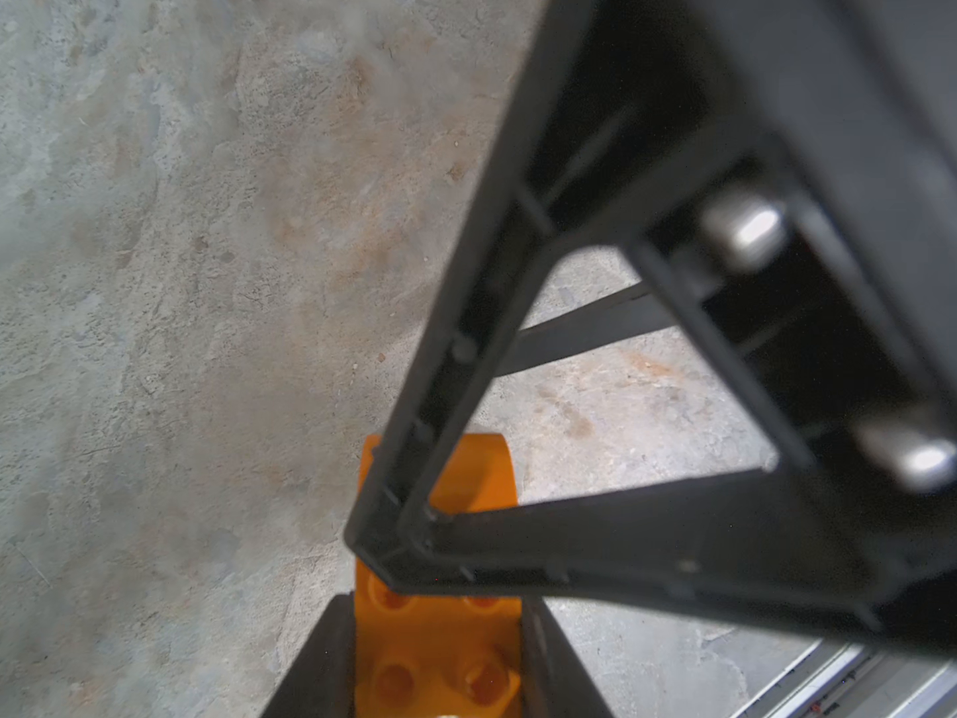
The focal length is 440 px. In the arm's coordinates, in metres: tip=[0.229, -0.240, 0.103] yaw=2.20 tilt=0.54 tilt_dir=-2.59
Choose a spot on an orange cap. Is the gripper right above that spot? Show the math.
Orange cap: at (437, 666)
Going straight down, the gripper lands at: (445, 615)
Error right in the picture ≈ -0.002 m
Error up in the picture ≈ 0.000 m
Picture right, in the arm's axes = (cos(yaw), sin(yaw)) = (cos(2.20), sin(2.20)) = (-0.589, 0.808)
Picture up, in the arm's axes = (-sin(yaw), cos(yaw)) = (-0.808, -0.589)
Move = error right · picture right + error up · picture up = -0.002 · (-0.589, 0.808) + 0.000 · (-0.808, -0.589) = (0.001, -0.002) m
Target = tip + move = (0.229, -0.240) + (0.001, -0.002) = (0.230, -0.242) m
Length of the move = √(0.001² + (-0.002)²) = 0.002 m
Lined up (within 0.02 m)? 0.002 < 0.02, so yes
